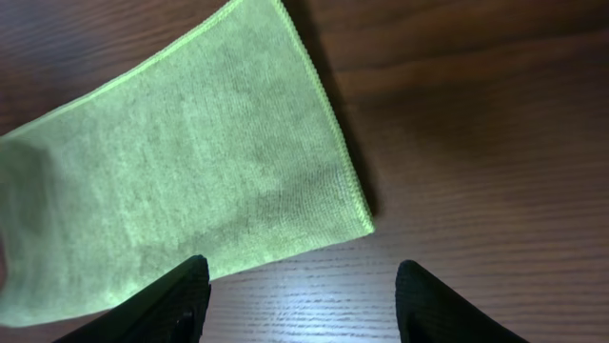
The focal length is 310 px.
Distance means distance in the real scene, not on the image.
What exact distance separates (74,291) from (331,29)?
268mm

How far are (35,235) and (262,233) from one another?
0.23 metres

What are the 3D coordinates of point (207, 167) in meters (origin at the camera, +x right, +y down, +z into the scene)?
(-0.062, -0.002, 0.205)

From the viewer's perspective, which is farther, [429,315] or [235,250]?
[235,250]

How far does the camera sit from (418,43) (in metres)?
0.17

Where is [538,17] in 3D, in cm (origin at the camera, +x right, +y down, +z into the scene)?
(12.0, -7.7, 15.5)

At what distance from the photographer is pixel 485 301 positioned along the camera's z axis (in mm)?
163

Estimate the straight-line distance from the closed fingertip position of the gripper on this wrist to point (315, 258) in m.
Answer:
0.10

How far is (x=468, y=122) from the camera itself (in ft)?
0.54

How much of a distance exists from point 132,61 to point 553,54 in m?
0.27

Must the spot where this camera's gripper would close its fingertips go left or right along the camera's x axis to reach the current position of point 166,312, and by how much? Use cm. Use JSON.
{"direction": "left", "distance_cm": 2.9}

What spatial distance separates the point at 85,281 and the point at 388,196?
0.23m

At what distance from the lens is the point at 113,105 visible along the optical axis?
232 mm

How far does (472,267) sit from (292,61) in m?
0.15

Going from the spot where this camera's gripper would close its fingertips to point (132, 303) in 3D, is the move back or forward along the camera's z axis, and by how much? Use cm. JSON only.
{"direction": "back", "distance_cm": 3.1}

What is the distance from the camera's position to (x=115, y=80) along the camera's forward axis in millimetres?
233

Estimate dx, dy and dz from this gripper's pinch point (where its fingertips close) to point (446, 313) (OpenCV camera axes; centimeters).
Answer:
(3.1, -0.5, -3.0)

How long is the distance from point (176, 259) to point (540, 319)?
0.21 meters

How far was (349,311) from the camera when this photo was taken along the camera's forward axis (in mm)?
185

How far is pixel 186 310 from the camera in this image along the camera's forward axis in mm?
79

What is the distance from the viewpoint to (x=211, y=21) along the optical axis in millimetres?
201

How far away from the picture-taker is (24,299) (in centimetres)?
25.2

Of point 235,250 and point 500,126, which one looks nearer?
point 500,126

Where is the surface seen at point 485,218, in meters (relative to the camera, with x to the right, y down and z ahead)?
(0.098, 0.026, 0.163)

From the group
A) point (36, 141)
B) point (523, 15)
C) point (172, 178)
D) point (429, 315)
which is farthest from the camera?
point (36, 141)

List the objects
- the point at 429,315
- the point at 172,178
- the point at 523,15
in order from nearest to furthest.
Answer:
the point at 429,315
the point at 523,15
the point at 172,178
